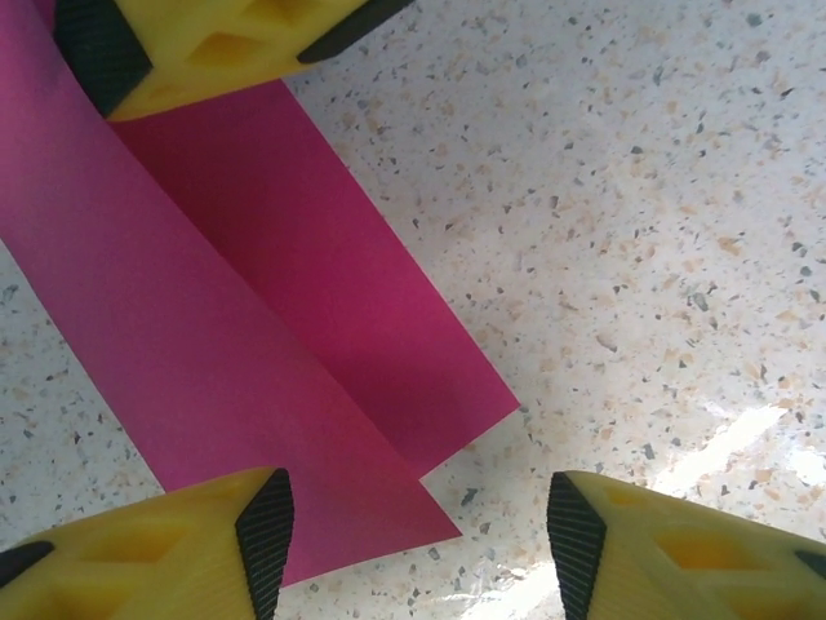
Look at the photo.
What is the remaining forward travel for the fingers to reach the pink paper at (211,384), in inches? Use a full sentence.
Looking down the gripper's axis, the fingertips are behind the pink paper at (211,384) by 1.9 inches.
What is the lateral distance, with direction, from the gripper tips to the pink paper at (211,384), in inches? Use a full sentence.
The off-center distance of the pink paper at (211,384) from the gripper centerline is 2.3 inches to the left.
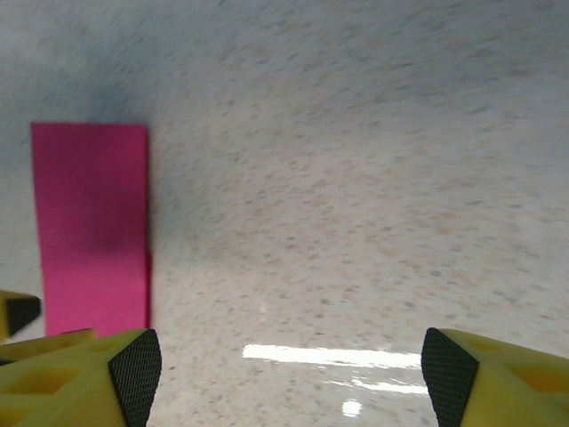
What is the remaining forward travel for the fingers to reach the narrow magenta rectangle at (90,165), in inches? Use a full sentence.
Looking down the gripper's axis, the fingertips are behind the narrow magenta rectangle by 7.6 inches.
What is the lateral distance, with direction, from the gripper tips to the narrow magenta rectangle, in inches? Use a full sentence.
The off-center distance of the narrow magenta rectangle from the gripper centerline is 6.1 inches to the left.
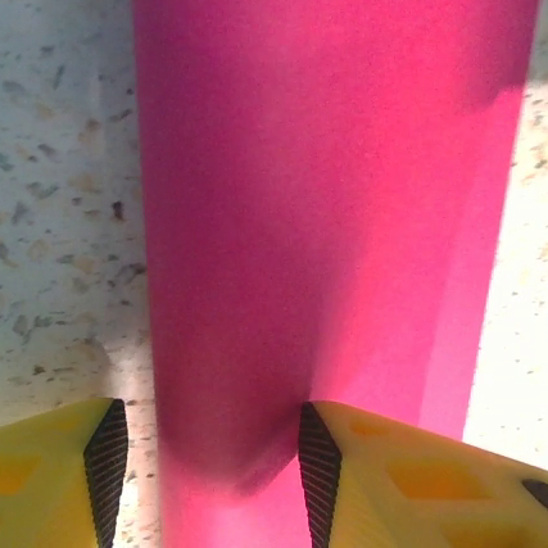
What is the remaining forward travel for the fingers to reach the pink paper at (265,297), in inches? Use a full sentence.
Looking down the gripper's axis, the fingertips are behind the pink paper by 0.3 inches.
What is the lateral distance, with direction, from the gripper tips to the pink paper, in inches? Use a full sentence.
The off-center distance of the pink paper from the gripper centerline is 0.4 inches to the right.
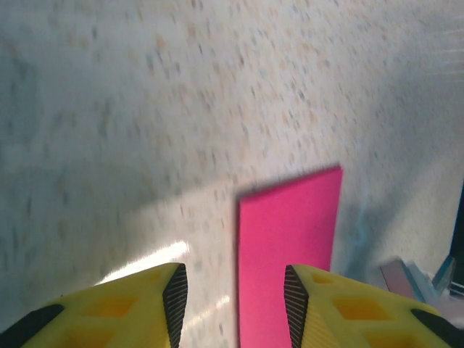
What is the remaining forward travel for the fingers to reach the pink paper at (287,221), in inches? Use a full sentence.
Looking down the gripper's axis, the fingertips are behind the pink paper at (287,221) by 2.5 inches.
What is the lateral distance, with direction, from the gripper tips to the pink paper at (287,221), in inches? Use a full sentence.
The off-center distance of the pink paper at (287,221) from the gripper centerline is 1.1 inches to the right.
